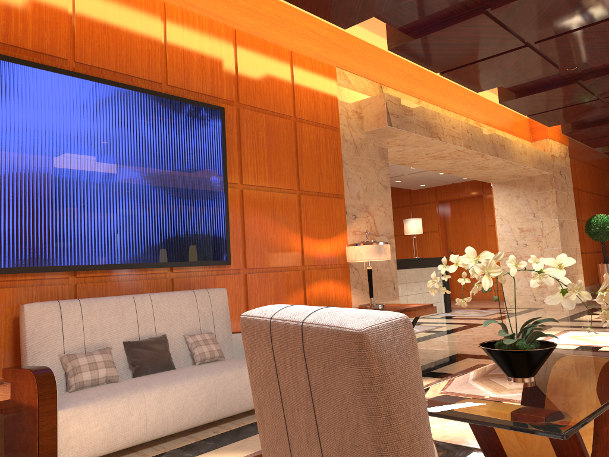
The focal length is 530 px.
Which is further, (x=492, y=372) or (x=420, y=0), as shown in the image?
(x=420, y=0)

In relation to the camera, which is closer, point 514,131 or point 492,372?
point 492,372

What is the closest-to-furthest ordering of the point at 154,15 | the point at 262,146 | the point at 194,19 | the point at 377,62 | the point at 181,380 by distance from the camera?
1. the point at 181,380
2. the point at 154,15
3. the point at 194,19
4. the point at 262,146
5. the point at 377,62

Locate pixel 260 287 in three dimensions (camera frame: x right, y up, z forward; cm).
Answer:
(-42, -76, 502)

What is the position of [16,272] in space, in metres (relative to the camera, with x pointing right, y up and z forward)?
(-1.86, -0.42, 3.41)

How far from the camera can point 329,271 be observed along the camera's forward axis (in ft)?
19.0

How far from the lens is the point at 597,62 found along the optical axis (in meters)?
6.50

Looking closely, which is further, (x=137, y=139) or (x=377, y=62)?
(x=377, y=62)

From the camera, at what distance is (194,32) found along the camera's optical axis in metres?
4.81

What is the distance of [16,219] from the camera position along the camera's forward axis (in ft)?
11.3

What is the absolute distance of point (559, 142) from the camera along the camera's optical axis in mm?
11557

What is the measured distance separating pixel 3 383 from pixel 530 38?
543cm

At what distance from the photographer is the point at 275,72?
5.54 m

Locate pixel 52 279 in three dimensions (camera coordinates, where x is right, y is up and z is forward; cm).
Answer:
(-174, -50, 364)

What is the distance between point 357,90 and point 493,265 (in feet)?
15.6

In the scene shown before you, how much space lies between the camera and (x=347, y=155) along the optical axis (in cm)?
638

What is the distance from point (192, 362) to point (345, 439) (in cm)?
326

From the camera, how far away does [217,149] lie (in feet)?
15.7

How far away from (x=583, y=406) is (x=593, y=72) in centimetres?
613

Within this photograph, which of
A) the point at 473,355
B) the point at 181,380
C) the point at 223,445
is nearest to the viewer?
the point at 223,445

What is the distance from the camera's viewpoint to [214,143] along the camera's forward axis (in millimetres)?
4760

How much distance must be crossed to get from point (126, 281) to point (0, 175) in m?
1.16

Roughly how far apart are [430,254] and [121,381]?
1182 cm
